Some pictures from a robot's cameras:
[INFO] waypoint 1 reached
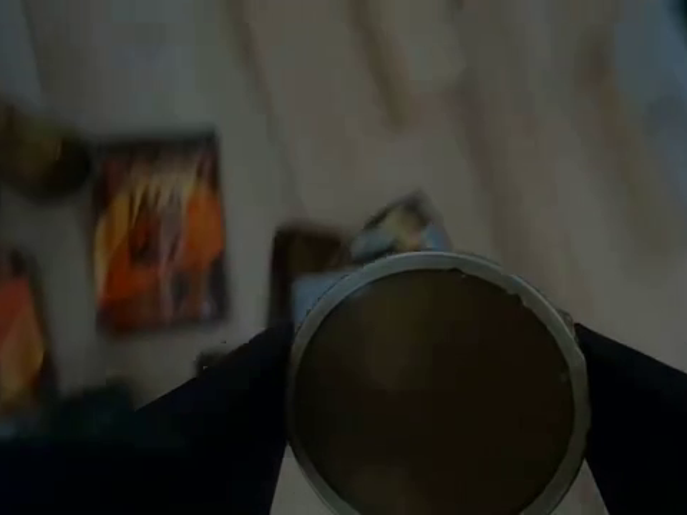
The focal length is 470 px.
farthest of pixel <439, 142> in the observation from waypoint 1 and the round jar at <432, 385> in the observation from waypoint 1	Pixel <439, 142> in the observation from waypoint 1.
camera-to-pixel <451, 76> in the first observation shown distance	317 millimetres.
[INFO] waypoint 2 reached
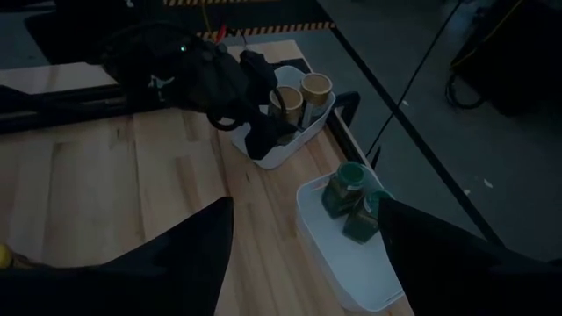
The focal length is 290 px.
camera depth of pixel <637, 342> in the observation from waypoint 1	293 millimetres.
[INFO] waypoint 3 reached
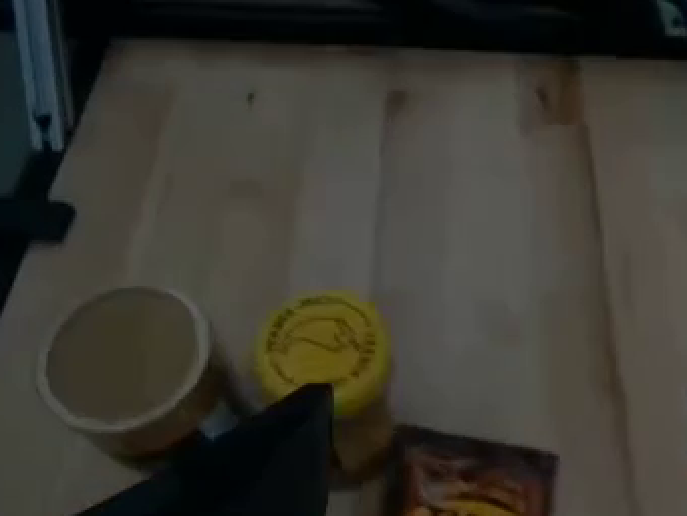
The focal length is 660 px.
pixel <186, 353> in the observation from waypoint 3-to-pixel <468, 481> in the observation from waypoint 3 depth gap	58 millimetres.
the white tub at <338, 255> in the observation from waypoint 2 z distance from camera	460 millimetres.
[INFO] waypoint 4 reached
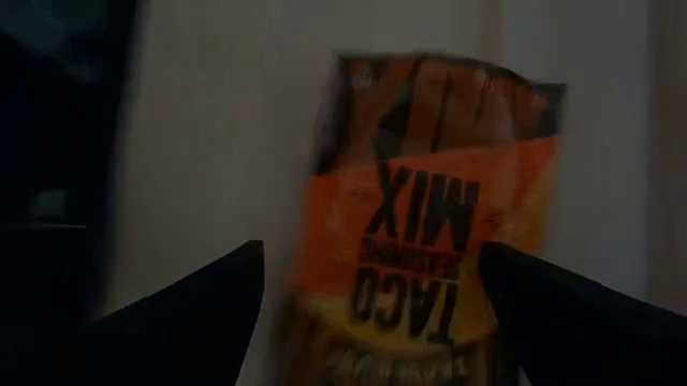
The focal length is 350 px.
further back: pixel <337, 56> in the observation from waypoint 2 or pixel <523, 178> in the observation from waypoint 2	Pixel <337, 56> in the observation from waypoint 2.
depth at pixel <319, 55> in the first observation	320 millimetres.
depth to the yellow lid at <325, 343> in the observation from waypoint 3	236 millimetres.
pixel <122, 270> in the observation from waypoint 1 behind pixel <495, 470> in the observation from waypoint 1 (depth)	208 millimetres.
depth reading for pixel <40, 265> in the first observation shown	309 millimetres.
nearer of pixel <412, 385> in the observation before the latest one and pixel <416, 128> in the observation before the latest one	Pixel <412, 385> in the observation before the latest one.
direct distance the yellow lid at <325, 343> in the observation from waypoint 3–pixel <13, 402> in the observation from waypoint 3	207 millimetres.
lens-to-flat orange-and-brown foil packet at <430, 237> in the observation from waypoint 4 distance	110 millimetres.
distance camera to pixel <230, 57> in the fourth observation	148 millimetres.
